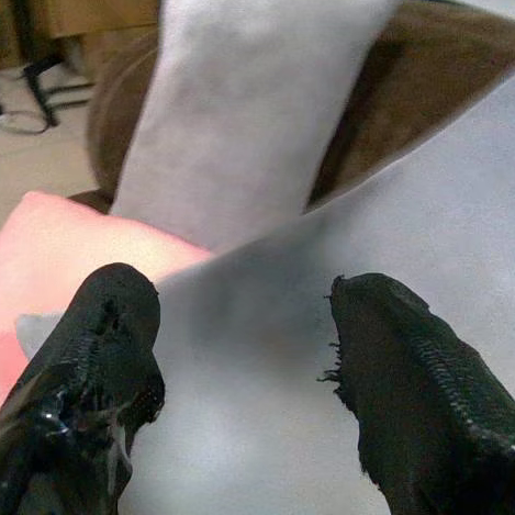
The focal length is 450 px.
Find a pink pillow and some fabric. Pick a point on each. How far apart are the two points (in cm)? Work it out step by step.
Pink pillow: pixel (54, 239), depth ≈ 45.5 cm
Fabric: pixel (257, 67), depth ≈ 48.4 cm
Offset across the image ≈ 27.8 cm
Depth offset = 48.4 − 45.5 = 2.9 cm
Straight-line distance = √(offset across the image² + depth offset²) = √(27.8² + 2.9²) = 28.0 cm
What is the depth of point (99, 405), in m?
0.07
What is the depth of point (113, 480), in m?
0.07
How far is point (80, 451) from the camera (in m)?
0.06
